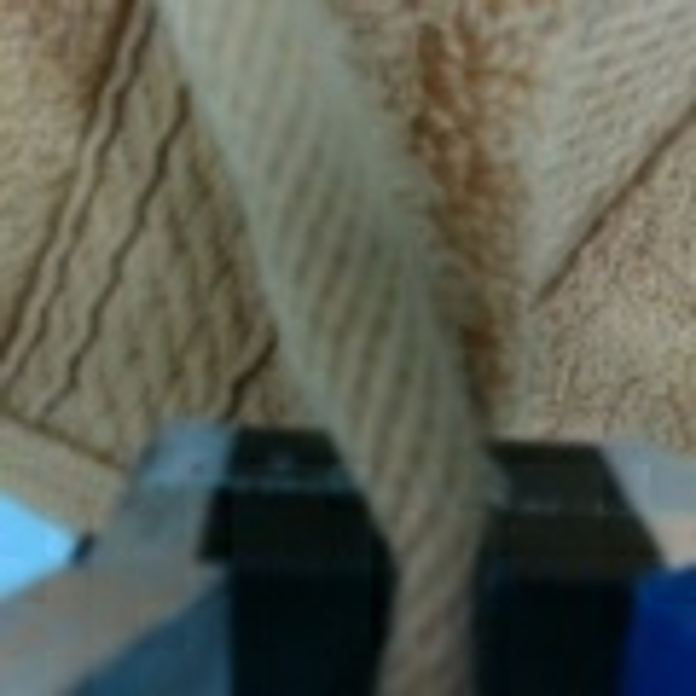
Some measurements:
Question: If I'm looking through this camera, how far away is point [571, 345]?
Answer: 12.1 centimeters

Question: What's the distance from my viewpoint to point [606, 246]?
Answer: 11.7 centimeters

Question: For this image, determine the depth of point [658, 379].
Answer: 15.7 centimeters

Question: does the camera sit more than 25 centimeters from point [20, 559]
True or false?
Answer: false

Question: Tell me the distance from the viewpoint to point [658, 350].
Answer: 15.5 centimeters

Question: Work out how far point [640, 374] is from the camera's viewpoint.
Answer: 15.5 centimeters

